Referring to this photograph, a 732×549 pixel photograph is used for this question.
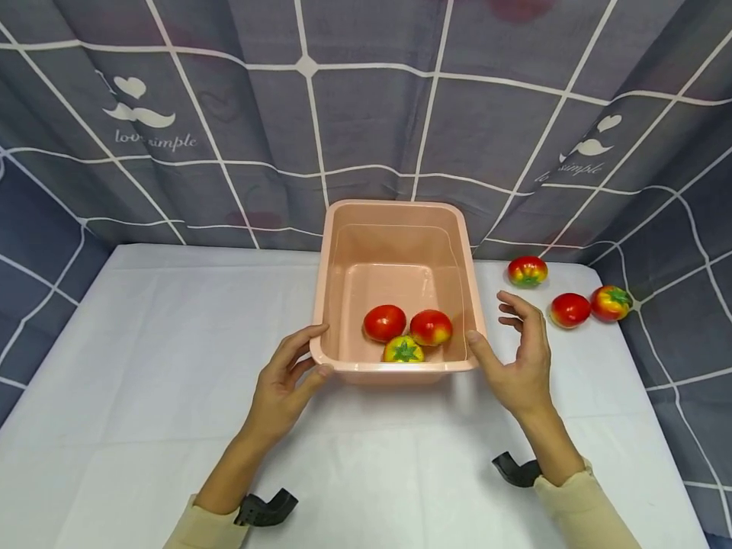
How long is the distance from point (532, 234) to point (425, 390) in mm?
381

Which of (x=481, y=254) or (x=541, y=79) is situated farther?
(x=481, y=254)

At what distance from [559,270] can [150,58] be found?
2.553 ft

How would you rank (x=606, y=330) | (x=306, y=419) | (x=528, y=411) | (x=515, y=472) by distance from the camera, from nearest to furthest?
(x=528, y=411) → (x=515, y=472) → (x=306, y=419) → (x=606, y=330)

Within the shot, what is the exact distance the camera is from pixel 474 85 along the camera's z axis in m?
0.42

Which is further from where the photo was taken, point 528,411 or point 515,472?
point 515,472

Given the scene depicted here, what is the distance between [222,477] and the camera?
1.301ft

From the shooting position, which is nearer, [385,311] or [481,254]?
[385,311]

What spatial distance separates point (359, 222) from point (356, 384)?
0.30 metres

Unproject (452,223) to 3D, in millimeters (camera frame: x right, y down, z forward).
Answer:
(148, -98, 592)

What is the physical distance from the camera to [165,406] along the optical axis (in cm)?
57.4

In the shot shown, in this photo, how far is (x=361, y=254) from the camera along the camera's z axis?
69.2cm

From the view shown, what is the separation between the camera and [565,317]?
0.62 metres

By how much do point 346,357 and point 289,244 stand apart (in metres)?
0.28

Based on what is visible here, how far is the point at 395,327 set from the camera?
0.60m

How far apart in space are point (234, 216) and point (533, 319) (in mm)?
536

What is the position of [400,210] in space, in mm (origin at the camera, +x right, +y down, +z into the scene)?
(59, -122, 599)

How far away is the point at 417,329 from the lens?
563 millimetres

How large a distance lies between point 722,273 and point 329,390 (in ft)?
1.98

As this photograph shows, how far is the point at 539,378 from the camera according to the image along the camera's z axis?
1.279ft

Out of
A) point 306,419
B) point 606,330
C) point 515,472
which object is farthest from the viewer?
point 606,330

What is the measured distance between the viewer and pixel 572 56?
372 mm

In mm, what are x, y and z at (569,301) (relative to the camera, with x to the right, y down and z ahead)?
(381, 57, 629)
